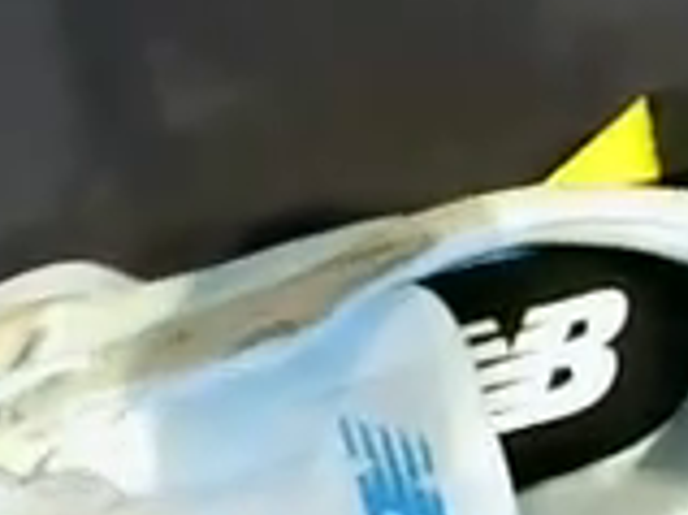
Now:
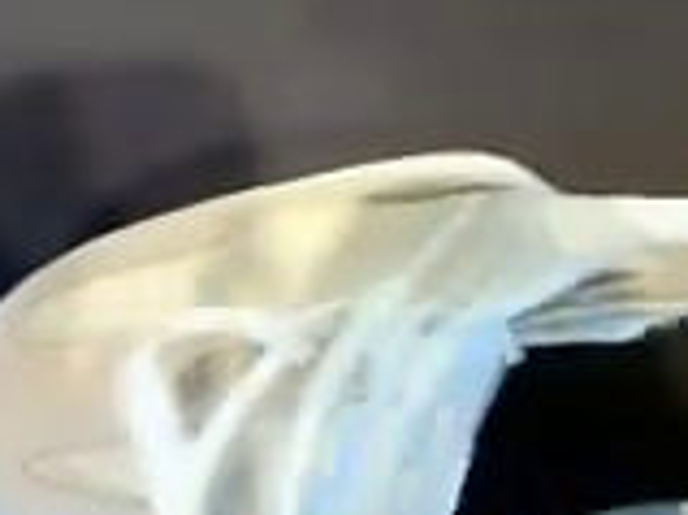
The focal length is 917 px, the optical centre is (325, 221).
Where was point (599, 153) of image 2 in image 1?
[182, 213]
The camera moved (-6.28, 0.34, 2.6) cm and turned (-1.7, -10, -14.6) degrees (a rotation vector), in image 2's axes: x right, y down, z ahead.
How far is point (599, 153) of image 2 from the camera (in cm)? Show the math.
Same point in image 1: (182, 213)
Lens distortion: too large to triangulate
Depth ≈ 22.6 cm
